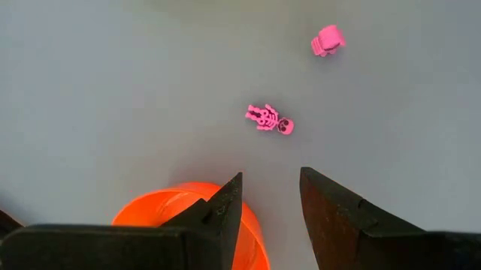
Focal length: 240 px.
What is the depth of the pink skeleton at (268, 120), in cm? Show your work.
True size ≈ 3.4 cm
Endpoints: (248, 106), (288, 133)
Apparent size = sqrt((288 - 248)^2 + (133 - 106)^2) = 48 px
Distance from the camera = focal length * true size / apparent size = 240 * 3.4 / 48 = 17.0 cm
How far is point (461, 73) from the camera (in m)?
0.16
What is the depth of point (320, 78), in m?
0.17
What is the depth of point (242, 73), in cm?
17.9
